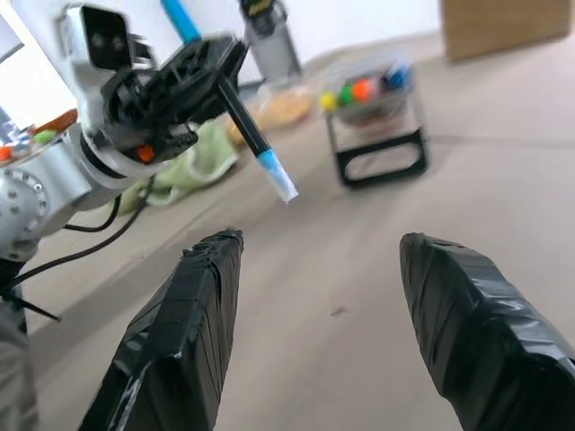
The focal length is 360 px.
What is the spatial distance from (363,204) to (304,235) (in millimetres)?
58

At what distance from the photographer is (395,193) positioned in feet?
0.978

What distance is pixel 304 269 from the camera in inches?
10.42

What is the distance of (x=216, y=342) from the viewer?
0.070 metres

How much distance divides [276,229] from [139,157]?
0.130 m

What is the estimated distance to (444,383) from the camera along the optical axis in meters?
0.073

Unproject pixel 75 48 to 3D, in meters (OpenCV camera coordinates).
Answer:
(-0.129, -0.104, 0.217)

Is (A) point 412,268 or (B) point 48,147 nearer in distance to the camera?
(A) point 412,268

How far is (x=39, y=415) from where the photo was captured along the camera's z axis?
250mm

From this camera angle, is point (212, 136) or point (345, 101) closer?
point (345, 101)

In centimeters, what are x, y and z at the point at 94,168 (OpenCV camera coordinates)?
(-13.9, -3.5, 26.0)

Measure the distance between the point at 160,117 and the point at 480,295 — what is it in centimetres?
21.3

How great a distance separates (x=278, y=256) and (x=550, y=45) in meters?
0.427

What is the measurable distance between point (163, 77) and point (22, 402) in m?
0.254

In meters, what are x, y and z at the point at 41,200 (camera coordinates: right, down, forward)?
(-0.177, -0.011, 0.258)

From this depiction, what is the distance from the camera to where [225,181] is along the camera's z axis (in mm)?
461

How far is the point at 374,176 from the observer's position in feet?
1.047

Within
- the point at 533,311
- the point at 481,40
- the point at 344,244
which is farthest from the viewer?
the point at 481,40

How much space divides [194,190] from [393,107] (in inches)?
10.69

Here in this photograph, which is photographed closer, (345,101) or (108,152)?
(108,152)

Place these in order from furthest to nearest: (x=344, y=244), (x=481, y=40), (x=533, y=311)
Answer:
1. (x=481, y=40)
2. (x=344, y=244)
3. (x=533, y=311)

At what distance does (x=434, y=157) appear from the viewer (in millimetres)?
320

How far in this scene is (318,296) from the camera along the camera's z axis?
23.8 centimetres
